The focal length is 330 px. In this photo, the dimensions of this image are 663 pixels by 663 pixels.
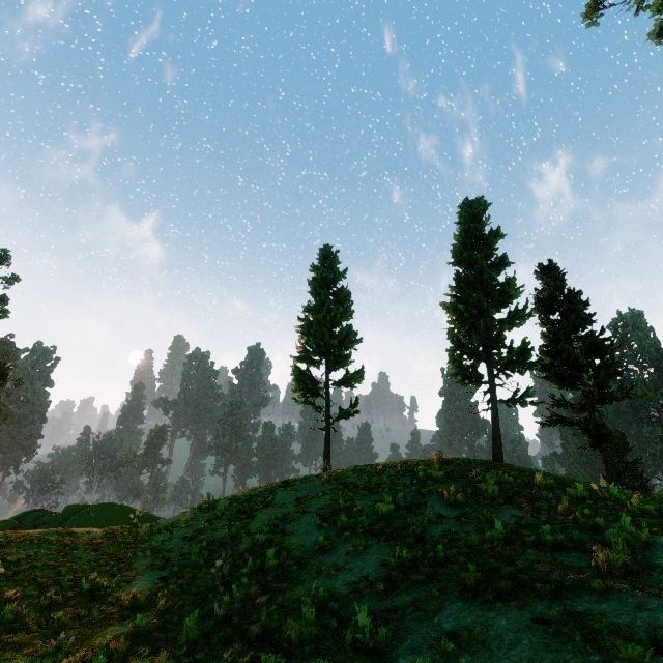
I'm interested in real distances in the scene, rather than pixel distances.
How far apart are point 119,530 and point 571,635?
17327 millimetres

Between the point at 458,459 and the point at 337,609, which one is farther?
the point at 458,459

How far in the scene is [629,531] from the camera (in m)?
6.27

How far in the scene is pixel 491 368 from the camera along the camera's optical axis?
16594mm

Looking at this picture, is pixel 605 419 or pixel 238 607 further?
pixel 605 419

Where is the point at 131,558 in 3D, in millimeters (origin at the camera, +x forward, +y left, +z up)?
(12414, 7507, -8515)

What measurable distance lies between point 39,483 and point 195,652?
105m

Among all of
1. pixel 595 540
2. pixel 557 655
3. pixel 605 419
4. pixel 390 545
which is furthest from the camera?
pixel 605 419

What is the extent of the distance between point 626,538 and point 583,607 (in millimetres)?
2885

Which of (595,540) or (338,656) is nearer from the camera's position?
(338,656)

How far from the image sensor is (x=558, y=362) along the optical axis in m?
20.9

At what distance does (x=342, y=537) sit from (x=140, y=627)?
5275 millimetres

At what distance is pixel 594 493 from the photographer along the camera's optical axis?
10.8 m

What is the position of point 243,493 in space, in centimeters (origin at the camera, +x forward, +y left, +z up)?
(1812, 479, -886)

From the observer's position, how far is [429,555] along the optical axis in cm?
724

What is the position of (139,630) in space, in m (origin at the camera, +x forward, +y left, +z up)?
(7.16, 4.15, -6.46)

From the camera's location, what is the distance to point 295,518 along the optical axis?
12.6 meters

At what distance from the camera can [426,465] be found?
14625 mm

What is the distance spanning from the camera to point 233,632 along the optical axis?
6.38m

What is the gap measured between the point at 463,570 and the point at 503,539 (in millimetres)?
1595

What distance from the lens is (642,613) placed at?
4055 millimetres

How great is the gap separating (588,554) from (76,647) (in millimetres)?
9992

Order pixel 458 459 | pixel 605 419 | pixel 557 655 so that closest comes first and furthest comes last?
pixel 557 655
pixel 458 459
pixel 605 419
